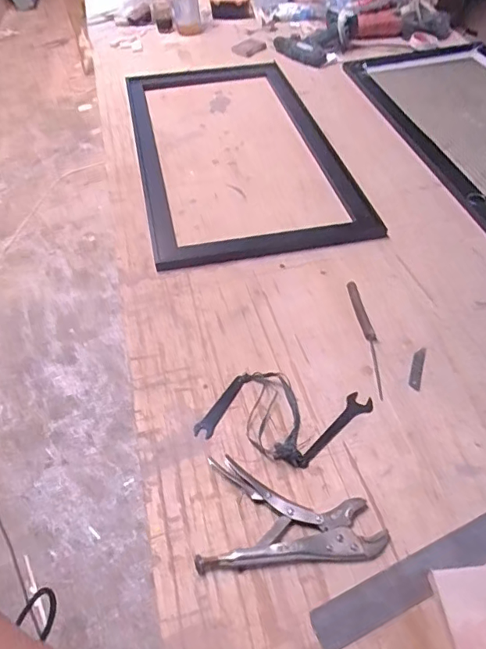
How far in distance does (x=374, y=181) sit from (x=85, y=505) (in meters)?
1.17

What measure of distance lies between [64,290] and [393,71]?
139.7 centimetres

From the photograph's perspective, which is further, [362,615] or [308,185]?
[308,185]

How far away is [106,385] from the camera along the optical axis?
1678 mm

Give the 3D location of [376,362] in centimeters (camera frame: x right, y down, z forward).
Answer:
(20.6, 5.8, 75.5)

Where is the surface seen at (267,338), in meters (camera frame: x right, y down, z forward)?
(0.040, 0.024, 0.802)

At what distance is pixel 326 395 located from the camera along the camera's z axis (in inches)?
28.43

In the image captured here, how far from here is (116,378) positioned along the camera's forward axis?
1712mm

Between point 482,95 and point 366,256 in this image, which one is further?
point 482,95

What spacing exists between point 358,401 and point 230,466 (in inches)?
8.31

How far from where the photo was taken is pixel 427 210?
0.98 metres

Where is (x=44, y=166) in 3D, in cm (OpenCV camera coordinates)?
(-96.4, -76.7, 237.2)

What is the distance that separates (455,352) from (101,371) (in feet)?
4.16

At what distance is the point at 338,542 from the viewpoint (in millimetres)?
577

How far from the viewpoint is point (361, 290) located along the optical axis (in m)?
0.84

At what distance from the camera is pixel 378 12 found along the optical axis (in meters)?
1.48

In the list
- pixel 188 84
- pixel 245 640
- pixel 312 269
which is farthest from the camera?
pixel 188 84

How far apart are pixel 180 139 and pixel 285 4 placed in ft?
2.37

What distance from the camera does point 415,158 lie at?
1098 millimetres

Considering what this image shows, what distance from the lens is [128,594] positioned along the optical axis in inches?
49.73

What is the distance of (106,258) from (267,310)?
4.399 feet

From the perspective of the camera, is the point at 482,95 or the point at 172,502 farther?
the point at 482,95

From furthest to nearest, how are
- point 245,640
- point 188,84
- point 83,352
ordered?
point 83,352 > point 188,84 > point 245,640
